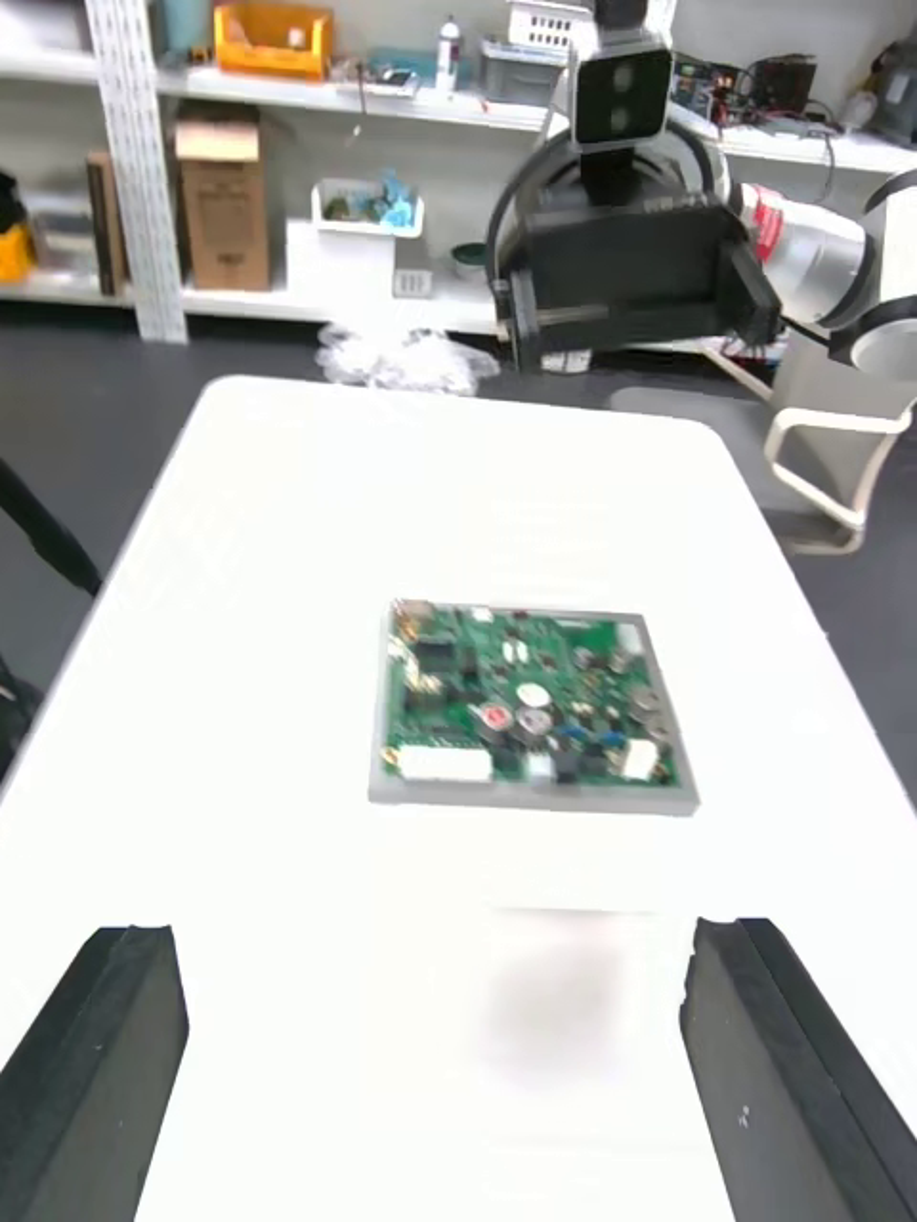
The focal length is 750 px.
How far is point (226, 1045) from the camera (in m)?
0.444
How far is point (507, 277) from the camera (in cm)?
36.3
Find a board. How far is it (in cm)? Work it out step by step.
Position in the image: (463, 707)
Endpoints: (381, 699), (673, 713)
Size in pixels = sqrt((673 - 381)^2 + (713 - 699)^2) = 292 px
True size ≈ 18.9 cm
Depth = focal length * true size / size in pixels = 750 * 18.9 / 292 = 48.5 cm
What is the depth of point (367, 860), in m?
0.544
